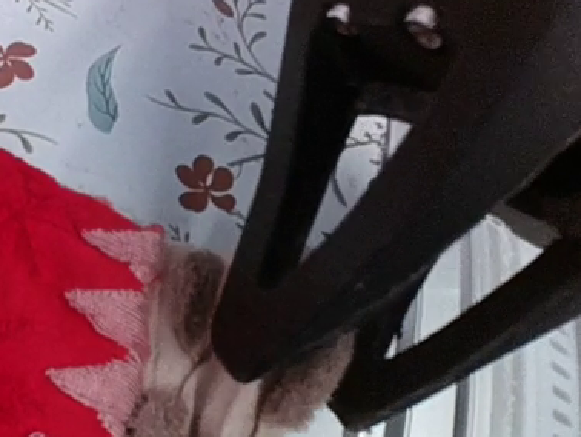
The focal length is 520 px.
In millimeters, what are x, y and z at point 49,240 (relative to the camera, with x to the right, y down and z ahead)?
(-45, 4, 91)

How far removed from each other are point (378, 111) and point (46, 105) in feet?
0.26

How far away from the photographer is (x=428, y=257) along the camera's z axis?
0.07 meters

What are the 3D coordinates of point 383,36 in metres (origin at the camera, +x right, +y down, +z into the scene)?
(0.016, -0.030, 0.082)

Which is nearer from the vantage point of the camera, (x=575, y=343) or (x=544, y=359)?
(x=544, y=359)

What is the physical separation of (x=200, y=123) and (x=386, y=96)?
0.211ft

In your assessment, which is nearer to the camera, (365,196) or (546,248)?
(365,196)

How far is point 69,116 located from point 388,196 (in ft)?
0.29

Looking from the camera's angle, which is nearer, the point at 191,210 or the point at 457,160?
the point at 457,160

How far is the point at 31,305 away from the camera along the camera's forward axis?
84 millimetres

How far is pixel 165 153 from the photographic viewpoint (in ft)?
0.44

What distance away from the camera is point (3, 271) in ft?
0.28

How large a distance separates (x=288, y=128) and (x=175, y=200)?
0.05m

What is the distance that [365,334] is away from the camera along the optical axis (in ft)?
0.37

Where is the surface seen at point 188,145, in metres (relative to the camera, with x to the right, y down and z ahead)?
(-0.027, -0.020, 0.139)

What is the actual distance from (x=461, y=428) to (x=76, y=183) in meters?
0.13

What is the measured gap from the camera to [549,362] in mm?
198

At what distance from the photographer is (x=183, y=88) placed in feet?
0.48

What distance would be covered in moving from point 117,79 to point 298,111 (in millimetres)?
68

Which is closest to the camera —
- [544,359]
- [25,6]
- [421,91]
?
[421,91]

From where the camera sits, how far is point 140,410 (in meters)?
0.09

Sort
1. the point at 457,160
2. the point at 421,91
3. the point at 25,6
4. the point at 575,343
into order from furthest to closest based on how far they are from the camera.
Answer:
the point at 575,343
the point at 25,6
the point at 421,91
the point at 457,160

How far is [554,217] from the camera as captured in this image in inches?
3.91
